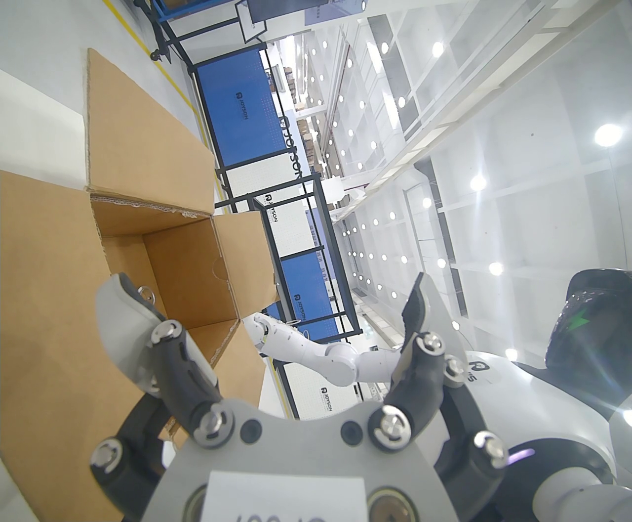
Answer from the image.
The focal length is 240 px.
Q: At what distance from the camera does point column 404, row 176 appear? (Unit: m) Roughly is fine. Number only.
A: 5.8
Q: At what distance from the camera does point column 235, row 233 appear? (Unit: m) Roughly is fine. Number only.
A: 0.5
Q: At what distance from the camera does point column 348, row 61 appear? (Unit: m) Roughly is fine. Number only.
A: 5.2
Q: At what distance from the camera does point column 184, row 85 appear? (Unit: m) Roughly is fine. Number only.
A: 2.7
